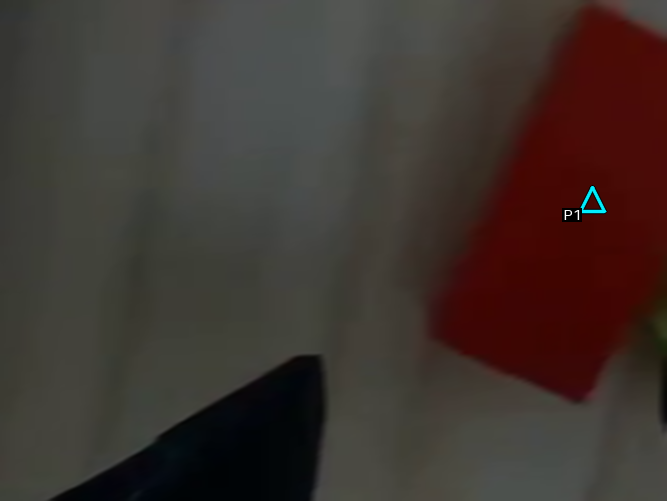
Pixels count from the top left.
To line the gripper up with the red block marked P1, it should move 14 mm right and 29 mm up.
